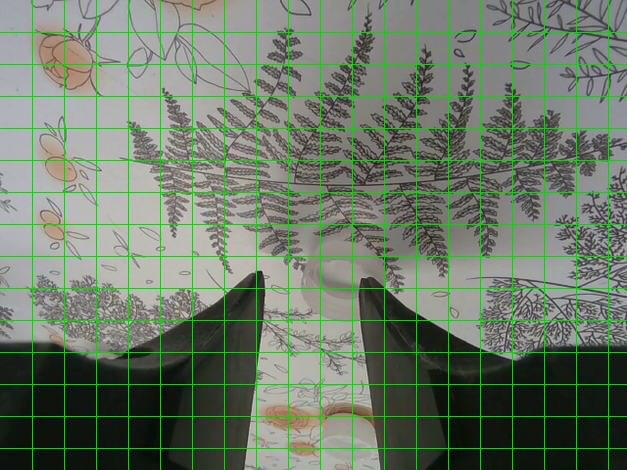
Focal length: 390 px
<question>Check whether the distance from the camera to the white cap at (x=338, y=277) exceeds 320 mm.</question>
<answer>no</answer>
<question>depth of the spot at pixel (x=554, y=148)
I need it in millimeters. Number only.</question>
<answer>115</answer>
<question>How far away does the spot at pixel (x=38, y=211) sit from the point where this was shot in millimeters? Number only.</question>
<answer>165</answer>
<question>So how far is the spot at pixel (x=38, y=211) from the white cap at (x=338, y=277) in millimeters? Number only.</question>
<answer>132</answer>
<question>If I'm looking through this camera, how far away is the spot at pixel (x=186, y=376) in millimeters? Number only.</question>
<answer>60</answer>
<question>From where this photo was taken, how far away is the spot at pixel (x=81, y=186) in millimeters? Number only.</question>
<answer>153</answer>
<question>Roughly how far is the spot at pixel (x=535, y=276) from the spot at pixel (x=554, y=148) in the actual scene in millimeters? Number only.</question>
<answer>52</answer>
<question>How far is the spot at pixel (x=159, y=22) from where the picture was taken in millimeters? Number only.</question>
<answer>112</answer>
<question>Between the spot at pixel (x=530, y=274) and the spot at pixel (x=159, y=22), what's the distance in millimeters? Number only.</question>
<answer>152</answer>
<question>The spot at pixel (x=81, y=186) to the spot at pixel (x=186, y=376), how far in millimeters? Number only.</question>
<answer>126</answer>
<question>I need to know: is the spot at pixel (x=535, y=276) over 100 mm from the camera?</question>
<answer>yes</answer>
